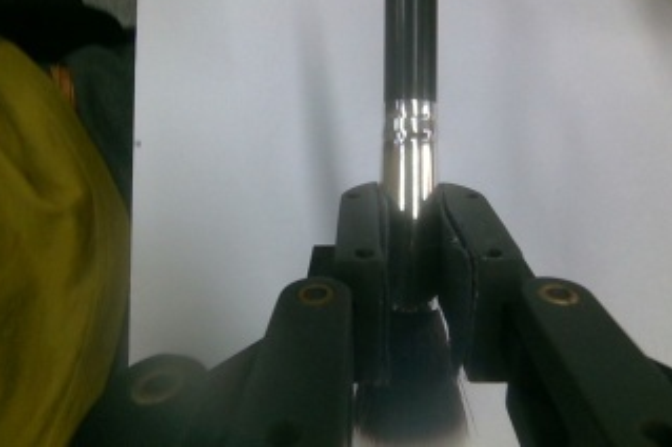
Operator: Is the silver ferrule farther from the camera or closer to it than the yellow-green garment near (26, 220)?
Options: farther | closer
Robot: closer
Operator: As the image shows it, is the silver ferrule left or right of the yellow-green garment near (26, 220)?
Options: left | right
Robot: right
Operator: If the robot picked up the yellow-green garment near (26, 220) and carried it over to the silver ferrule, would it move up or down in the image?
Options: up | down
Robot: up
